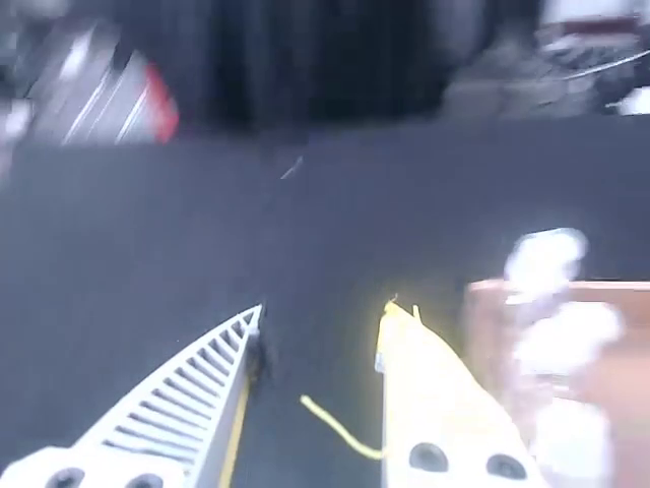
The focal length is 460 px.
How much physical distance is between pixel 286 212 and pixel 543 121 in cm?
25.8

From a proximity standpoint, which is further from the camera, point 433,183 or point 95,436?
point 433,183

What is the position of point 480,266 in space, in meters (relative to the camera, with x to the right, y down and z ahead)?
(0.130, 0.022, 0.360)

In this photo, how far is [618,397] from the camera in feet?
0.989

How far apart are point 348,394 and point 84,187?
367 millimetres

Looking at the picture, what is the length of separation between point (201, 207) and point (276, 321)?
154mm

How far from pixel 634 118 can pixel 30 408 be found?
57.5cm

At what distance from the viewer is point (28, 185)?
52.8 cm

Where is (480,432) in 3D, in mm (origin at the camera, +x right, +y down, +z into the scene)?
(29, 34, 81)

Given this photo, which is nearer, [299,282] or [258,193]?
[299,282]

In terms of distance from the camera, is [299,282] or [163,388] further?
[299,282]

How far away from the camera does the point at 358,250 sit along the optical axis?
1.273 ft

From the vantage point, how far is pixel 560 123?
0.435m

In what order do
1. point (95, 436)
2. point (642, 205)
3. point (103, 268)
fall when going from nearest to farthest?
point (95, 436), point (642, 205), point (103, 268)

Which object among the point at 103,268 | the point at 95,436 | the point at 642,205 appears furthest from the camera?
the point at 103,268

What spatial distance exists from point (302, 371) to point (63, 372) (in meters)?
0.200

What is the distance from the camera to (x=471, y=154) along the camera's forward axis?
1.405 feet

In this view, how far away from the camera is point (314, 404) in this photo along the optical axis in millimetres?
326

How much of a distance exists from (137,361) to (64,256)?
0.154 m

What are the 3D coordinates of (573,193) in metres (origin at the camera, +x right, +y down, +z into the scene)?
(0.217, -0.038, 0.388)

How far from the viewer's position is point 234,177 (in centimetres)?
47.1

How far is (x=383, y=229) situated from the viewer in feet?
1.296

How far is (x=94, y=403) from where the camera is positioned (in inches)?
14.08
